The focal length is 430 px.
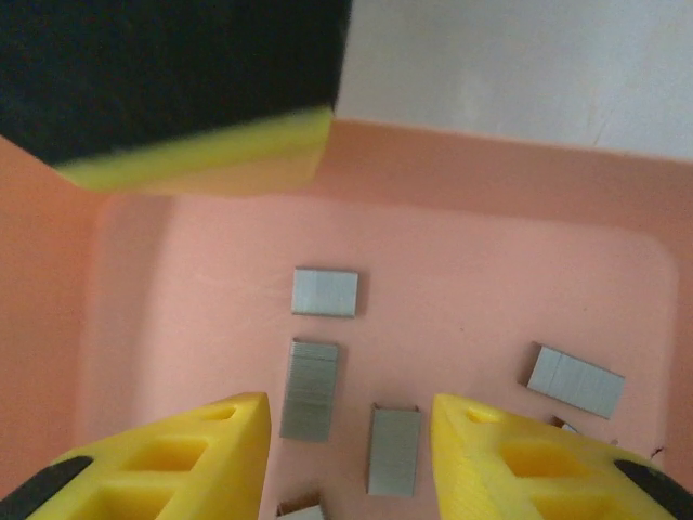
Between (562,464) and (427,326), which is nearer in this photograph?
(562,464)

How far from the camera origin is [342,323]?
12.0 centimetres

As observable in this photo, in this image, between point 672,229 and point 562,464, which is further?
point 672,229

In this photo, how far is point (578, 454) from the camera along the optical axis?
0.212 feet

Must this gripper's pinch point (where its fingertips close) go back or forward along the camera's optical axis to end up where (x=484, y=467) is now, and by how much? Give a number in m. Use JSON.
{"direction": "back", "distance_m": 0.032}

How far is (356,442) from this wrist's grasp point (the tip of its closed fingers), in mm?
31

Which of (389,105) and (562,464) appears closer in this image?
(562,464)

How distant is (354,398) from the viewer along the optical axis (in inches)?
4.71

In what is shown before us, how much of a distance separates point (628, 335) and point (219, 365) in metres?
0.116

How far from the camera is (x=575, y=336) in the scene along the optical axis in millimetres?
121

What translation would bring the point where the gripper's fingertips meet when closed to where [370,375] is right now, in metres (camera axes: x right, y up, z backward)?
(0.006, 0.001, -0.026)

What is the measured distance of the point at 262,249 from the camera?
119mm

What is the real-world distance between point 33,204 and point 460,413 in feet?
0.334

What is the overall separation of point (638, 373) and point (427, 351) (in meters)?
0.061

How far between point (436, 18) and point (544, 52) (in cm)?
3.2

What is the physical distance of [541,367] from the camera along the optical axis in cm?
11.5

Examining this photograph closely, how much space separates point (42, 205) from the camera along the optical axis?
0.098m

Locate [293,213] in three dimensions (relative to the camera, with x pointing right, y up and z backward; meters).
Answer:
(-0.014, 0.013, -0.119)

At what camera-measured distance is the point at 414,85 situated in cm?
12.0

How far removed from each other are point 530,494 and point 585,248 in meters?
0.085

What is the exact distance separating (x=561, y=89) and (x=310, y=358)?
10.4 cm

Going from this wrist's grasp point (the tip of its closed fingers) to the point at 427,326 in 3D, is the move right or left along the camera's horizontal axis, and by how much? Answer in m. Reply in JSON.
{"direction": "right", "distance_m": 0.022}

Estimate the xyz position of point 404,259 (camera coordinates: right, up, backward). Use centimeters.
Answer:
(1.7, 0.0, -12.0)

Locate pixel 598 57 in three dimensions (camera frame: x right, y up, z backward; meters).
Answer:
(0.073, 0.058, -0.121)

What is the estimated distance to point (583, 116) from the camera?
12.1 cm
